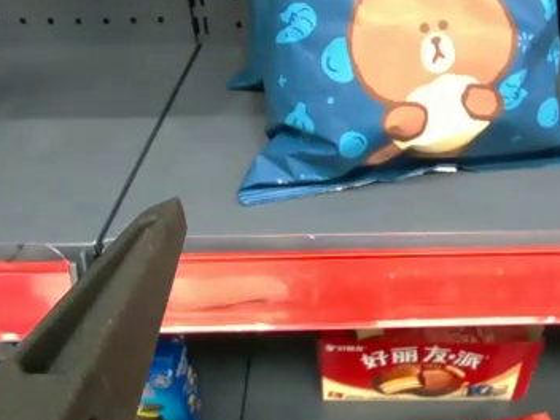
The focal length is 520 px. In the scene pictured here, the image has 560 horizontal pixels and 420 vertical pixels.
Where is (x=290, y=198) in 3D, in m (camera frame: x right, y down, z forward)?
(0.007, -0.007, 0.300)

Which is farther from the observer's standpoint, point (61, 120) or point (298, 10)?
point (61, 120)

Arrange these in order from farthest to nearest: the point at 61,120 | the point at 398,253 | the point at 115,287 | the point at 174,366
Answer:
the point at 174,366, the point at 61,120, the point at 398,253, the point at 115,287

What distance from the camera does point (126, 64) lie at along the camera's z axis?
18.39 inches

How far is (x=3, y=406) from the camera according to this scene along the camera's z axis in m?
0.074

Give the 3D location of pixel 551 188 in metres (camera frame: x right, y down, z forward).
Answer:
(0.161, -0.013, 0.291)

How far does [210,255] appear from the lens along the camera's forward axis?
0.269m

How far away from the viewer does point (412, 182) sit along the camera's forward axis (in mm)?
308

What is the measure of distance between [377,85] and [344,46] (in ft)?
0.084

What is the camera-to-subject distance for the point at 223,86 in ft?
1.398

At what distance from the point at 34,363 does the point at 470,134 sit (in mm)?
269

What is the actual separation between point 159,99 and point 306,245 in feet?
0.652

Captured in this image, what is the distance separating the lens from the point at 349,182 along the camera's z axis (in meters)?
0.306

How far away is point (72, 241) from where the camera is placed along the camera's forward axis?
278 mm

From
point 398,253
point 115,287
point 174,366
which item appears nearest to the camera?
point 115,287

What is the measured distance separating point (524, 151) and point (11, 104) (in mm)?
363

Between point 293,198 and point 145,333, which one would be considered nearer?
point 145,333

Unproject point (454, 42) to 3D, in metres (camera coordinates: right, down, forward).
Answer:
(0.094, -0.091, 0.275)

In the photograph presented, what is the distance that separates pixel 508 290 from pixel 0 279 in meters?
0.254

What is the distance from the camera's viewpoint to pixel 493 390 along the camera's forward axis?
625mm

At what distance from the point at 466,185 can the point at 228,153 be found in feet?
0.493

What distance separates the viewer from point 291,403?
0.659 m
